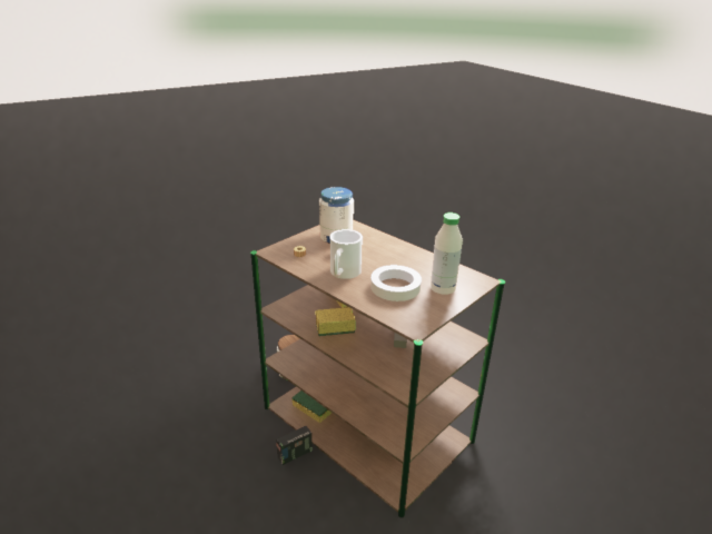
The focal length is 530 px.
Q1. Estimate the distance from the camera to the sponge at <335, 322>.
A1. 124 cm or so.

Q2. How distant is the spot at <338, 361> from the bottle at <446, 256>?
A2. Straight line: 34 cm.

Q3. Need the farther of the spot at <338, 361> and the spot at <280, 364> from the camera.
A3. I'd go with the spot at <280, 364>.

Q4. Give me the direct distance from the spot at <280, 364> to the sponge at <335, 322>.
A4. Around 26 cm.

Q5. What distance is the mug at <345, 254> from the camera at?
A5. Looks like 114 cm.

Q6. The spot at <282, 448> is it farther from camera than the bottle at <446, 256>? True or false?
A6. True.

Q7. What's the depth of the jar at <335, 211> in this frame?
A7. I'd say 126 cm.

